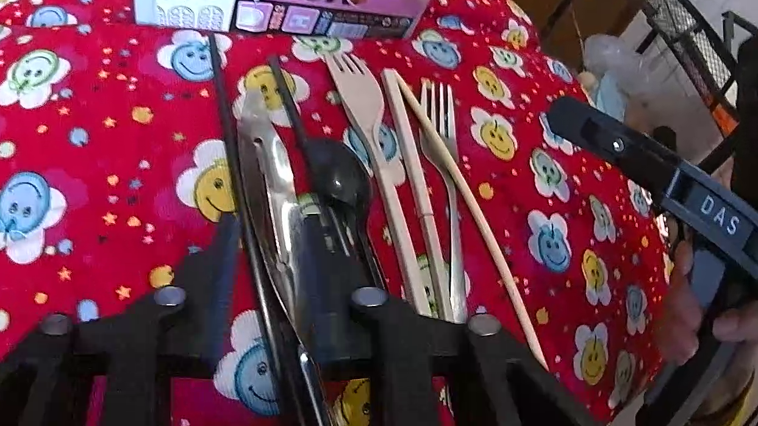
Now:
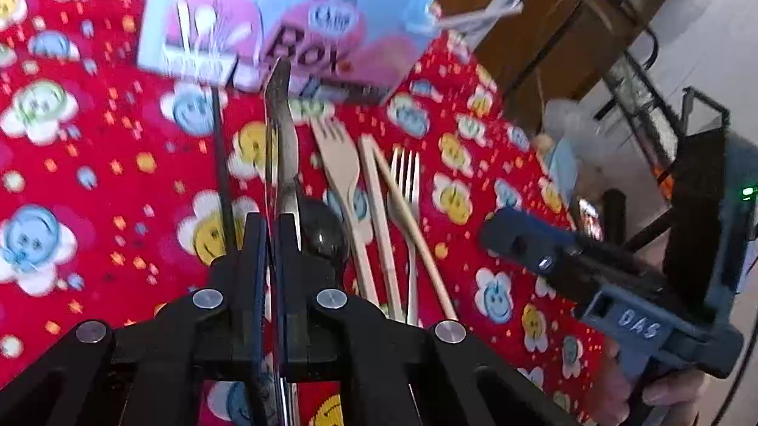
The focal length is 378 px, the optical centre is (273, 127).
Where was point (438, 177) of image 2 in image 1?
[475, 111]
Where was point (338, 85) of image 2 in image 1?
[353, 18]
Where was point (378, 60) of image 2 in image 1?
out of view
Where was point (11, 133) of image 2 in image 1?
[4, 103]
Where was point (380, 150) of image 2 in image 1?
[407, 84]
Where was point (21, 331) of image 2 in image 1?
[9, 303]
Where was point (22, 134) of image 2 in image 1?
[15, 103]
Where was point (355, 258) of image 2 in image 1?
[385, 202]
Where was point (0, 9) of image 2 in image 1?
out of view
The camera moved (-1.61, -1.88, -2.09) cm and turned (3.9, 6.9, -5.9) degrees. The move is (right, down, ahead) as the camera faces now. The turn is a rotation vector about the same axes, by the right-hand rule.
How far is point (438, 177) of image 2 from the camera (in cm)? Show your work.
Match in image 1: (475, 111)
Lens distortion: too large to triangulate
Depth: about 24.3 cm
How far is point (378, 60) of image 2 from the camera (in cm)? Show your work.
Match in image 1: out of view, so can't triangulate
Depth: about 23.9 cm
